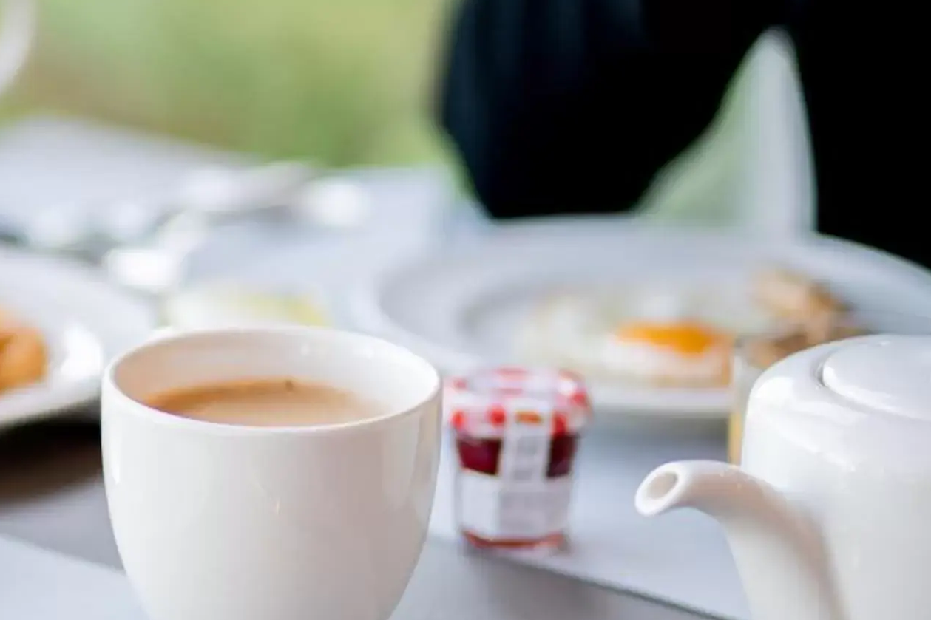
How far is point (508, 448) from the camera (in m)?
0.867
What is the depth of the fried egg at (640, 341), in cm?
106.2
